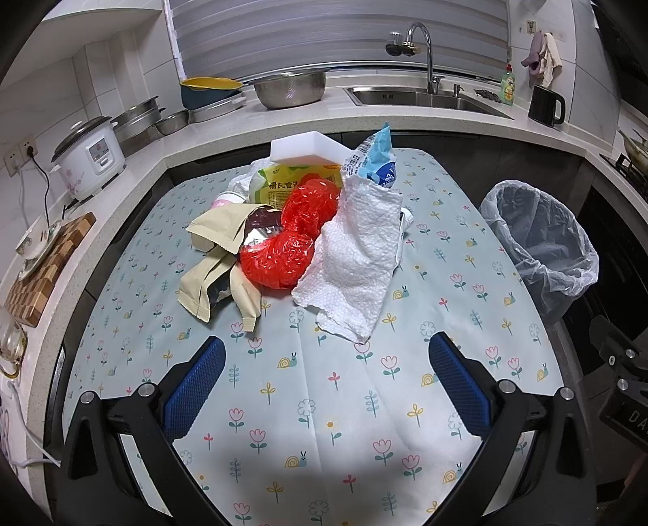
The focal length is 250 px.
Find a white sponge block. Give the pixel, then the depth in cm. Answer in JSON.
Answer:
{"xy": [308, 150], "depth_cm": 26.2}

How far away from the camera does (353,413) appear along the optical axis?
18.8 centimetres

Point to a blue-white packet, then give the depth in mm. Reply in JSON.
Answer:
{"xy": [379, 160], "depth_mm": 266}

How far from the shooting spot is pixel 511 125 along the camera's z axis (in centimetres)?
51.9

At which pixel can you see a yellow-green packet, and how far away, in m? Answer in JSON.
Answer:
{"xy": [284, 186], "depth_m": 0.345}

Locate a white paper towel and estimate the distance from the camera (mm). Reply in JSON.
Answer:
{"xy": [357, 259], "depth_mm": 238}

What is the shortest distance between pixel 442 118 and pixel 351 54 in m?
0.677

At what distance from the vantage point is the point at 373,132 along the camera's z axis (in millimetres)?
566

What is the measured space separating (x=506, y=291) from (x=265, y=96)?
810mm

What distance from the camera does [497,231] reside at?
1.046 feet

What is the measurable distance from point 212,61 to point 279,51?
0.324 meters

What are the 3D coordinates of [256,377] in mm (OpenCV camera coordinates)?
(-67, 112, 220)

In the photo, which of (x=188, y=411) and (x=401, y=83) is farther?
(x=401, y=83)

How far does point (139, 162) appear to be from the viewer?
0.611 meters

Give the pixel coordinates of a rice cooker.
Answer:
[89,158]

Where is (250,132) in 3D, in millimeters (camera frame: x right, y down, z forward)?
(-187, -328, 548)

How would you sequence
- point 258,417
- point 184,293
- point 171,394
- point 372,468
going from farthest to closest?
point 184,293 > point 258,417 > point 372,468 > point 171,394

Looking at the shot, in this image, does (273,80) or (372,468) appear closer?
(372,468)

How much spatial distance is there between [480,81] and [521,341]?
4.501ft

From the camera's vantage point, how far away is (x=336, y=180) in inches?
12.63

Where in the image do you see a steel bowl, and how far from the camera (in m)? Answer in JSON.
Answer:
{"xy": [290, 89], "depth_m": 0.624}

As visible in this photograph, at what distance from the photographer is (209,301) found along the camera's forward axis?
10.00 inches

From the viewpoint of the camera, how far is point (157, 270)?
0.347m
